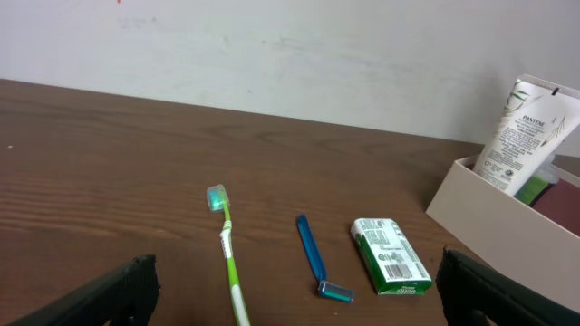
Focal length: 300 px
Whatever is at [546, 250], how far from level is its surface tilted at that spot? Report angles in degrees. 87
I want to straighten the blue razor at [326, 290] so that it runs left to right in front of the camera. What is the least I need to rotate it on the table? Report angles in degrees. 65
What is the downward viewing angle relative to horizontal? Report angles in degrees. 31
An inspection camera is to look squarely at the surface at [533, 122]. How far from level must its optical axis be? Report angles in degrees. 1
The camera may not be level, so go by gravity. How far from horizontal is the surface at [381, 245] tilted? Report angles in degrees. 1
